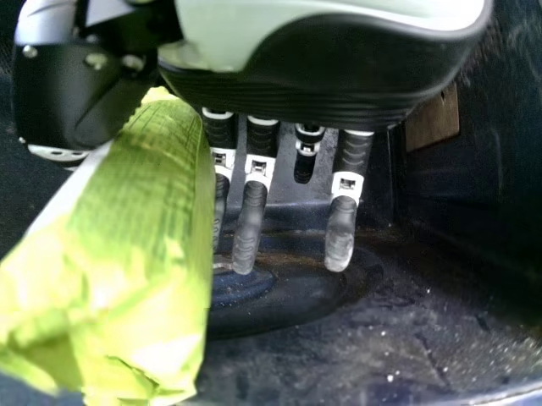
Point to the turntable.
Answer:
(292, 300)

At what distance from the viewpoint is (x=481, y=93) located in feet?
0.39

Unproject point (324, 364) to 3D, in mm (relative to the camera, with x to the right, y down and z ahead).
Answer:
(12, 52, 79)

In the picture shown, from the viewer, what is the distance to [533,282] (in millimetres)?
81

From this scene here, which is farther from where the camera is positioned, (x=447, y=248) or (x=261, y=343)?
(x=447, y=248)

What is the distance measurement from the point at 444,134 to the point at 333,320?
125 mm

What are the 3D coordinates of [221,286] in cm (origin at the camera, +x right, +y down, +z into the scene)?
(-3.9, 6.5, 18.6)

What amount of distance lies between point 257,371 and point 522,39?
137 millimetres

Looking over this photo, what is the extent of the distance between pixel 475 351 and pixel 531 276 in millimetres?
37

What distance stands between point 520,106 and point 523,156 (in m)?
0.02

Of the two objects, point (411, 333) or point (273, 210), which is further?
point (273, 210)

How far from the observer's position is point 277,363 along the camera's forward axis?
0.08 meters

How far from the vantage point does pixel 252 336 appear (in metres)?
0.10

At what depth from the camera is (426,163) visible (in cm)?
20.4

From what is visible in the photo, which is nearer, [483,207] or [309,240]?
[483,207]

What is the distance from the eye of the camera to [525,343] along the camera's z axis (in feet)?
0.21

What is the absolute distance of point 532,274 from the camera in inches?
3.26

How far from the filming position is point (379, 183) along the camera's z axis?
31.1 centimetres
